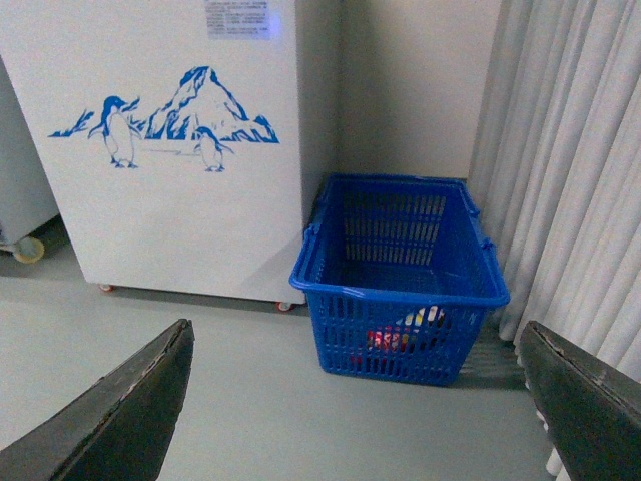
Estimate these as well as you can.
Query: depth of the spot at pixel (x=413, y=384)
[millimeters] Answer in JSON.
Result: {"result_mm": 760}
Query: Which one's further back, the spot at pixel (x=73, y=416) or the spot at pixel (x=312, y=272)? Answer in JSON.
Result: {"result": "spot at pixel (x=312, y=272)"}
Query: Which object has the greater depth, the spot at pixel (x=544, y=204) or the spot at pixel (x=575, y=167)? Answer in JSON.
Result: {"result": "spot at pixel (x=544, y=204)"}
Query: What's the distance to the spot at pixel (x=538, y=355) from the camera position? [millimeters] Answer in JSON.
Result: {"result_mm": 93}
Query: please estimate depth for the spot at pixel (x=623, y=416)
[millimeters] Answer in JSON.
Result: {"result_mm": 71}
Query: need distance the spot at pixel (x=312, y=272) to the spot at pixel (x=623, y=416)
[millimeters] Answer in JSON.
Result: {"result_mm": 654}
